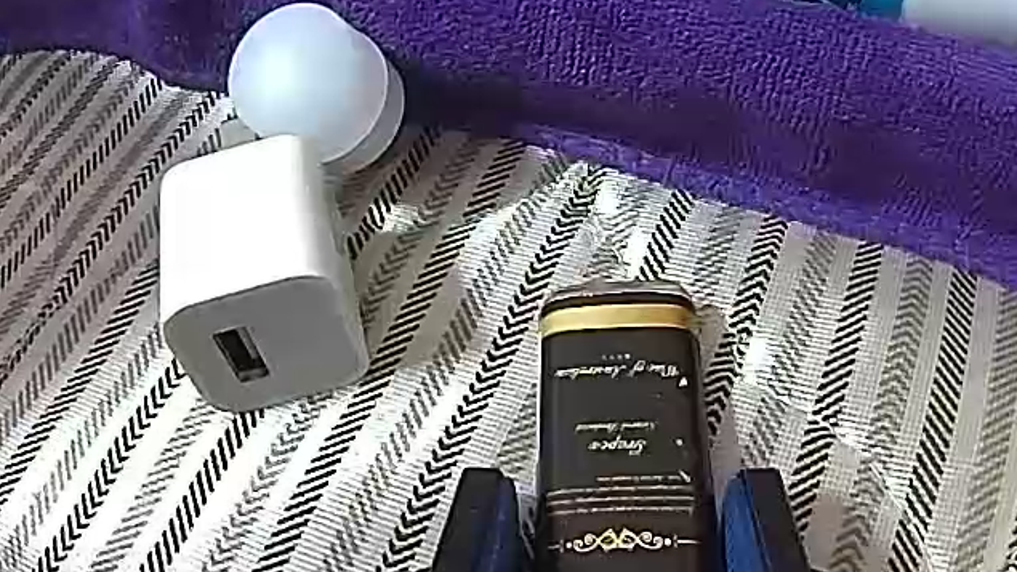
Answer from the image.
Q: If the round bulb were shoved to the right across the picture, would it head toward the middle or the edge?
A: the middle
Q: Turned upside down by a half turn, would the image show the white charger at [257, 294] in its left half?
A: no
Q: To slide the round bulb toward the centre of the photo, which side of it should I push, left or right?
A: left
